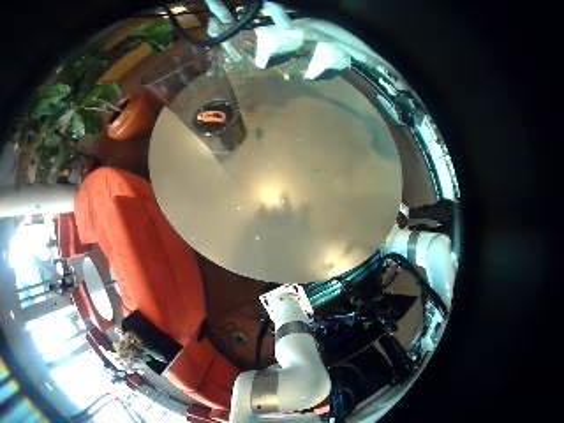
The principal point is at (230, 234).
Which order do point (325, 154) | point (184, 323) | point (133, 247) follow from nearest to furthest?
1. point (325, 154)
2. point (133, 247)
3. point (184, 323)

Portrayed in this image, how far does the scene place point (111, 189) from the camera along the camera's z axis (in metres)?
0.905

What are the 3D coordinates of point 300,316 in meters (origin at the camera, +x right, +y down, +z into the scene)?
(0.180, 0.205, 0.272)

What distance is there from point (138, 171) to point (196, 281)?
139.4 cm

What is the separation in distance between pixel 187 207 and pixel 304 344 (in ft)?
1.426

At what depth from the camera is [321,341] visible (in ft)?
1.169

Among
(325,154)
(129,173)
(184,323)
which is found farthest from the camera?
(129,173)

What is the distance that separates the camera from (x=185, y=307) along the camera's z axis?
2.729 feet

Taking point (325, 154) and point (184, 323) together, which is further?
point (184, 323)

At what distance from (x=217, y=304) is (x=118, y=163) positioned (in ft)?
7.110

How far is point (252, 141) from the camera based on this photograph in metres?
0.297

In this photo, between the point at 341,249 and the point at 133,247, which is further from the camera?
the point at 133,247

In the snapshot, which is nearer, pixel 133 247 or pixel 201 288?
pixel 133 247

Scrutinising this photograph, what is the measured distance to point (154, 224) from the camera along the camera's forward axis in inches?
32.53

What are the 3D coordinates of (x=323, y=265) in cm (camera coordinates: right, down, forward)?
(23.9, 7.7, 28.3)

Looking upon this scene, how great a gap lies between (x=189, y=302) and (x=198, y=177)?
86.7 cm

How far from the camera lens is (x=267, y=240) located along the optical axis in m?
0.316

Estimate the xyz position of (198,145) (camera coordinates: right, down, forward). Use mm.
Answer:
(-89, -263, 335)

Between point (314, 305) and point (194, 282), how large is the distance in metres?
0.843

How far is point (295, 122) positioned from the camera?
0.853 feet

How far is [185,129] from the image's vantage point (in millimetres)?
339

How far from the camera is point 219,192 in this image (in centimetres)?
33.4

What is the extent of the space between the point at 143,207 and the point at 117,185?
448 millimetres
